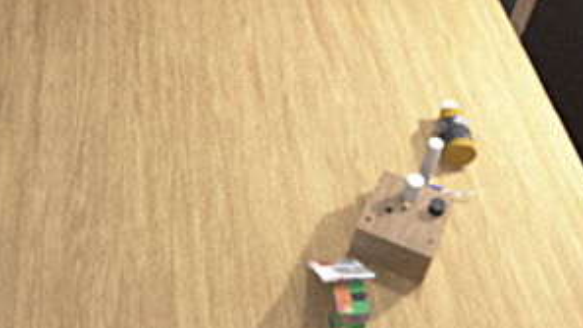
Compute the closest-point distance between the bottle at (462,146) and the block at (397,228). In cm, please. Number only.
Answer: 11
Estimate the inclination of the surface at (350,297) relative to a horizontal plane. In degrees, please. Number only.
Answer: 0
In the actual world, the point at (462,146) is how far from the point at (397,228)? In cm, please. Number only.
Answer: 23
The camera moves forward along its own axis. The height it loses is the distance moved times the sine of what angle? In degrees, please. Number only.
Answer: 46
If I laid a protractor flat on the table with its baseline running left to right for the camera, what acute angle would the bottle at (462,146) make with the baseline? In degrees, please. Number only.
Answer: 86
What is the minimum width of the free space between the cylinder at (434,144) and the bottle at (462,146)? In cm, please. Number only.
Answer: 4
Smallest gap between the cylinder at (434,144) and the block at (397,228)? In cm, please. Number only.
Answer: 6
